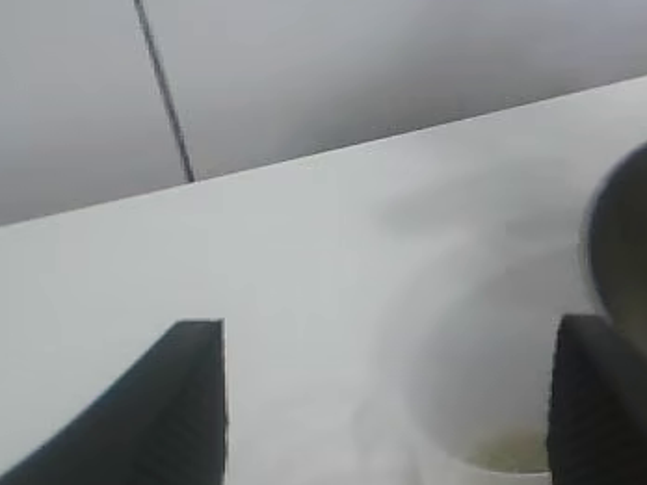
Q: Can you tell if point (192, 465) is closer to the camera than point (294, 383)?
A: yes
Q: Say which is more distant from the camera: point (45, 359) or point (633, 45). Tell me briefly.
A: Point (633, 45) is the farther one.
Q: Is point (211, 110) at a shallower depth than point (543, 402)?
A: no
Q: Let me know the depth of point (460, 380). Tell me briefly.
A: Looks like 38.6 centimeters.
